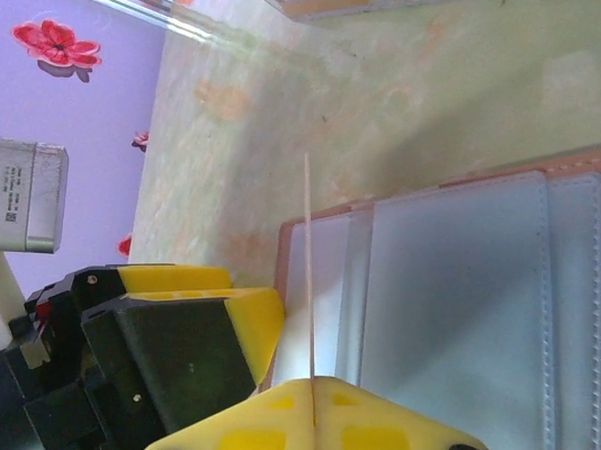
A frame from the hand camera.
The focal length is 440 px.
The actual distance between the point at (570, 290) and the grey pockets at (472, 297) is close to twenty-six millimetres.
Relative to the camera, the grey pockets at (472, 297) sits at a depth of one hundred fifteen millimetres.
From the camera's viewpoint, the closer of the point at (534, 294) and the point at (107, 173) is the point at (534, 294).
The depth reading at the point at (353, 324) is one hundred fifty-five millimetres.
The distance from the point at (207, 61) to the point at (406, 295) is three hundred fifty-two millimetres.
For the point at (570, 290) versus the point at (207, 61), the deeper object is the point at (207, 61).
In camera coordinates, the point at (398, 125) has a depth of one hundred fifty-five millimetres.
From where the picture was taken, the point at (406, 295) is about one hundred thirty-six millimetres away.
